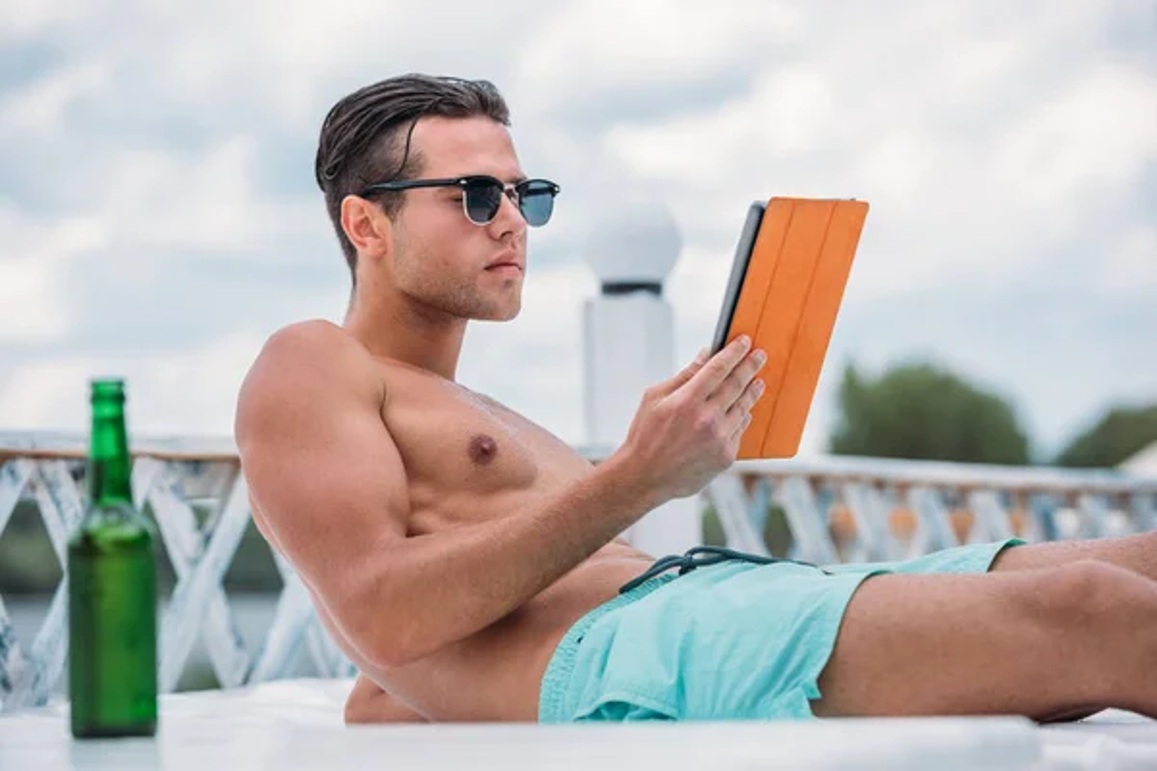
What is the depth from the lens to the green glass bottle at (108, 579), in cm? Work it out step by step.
Opposite edges: (108, 379), (115, 737)
True size across the view: about 30.4 cm
Size in pixels = sqrt((115 - 108)^2 + (737 - 379)^2) = 358 px
Focal length: about 1620 px
Depth = focal length * true size / size in pixels = 1620 * 30.4 / 358 = 137.6 cm
